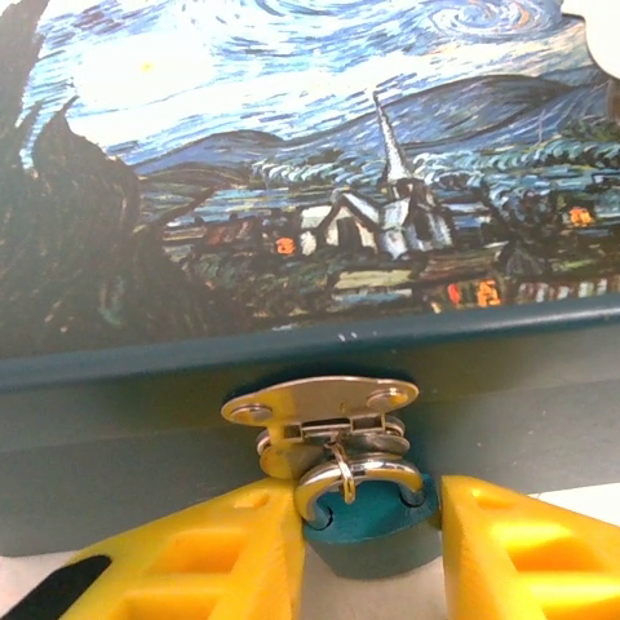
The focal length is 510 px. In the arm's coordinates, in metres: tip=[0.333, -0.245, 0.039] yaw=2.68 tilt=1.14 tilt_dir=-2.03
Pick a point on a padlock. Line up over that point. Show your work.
Padlock: pixel (371, 545)
Going straight down, the gripper lands at: (372, 503)
Offset right in the image: about -0.001 m
Offset up in the image: about -0.007 m
Image right, in the arm's axes = (cos(yaw), sin(yaw)) = (cos(2.68), sin(2.68)) = (-0.895, 0.445)
Image up, in the arm's axes = (-sin(yaw), cos(yaw)) = (-0.445, -0.895)
Move = offset right * image right + offset up * image up = -0.001 * (-0.895, 0.445) + (-0.007) * (-0.445, -0.895) = (0.004, 0.006) m
New position = tip + move = (0.333, -0.245) + (0.004, 0.006) = (0.337, -0.239) m
Distance to move = sqrt(0.004^2 + 0.006^2) = 0.007 m
Lined up already (within 0.02 m)? 0.007 < 0.02, so yes
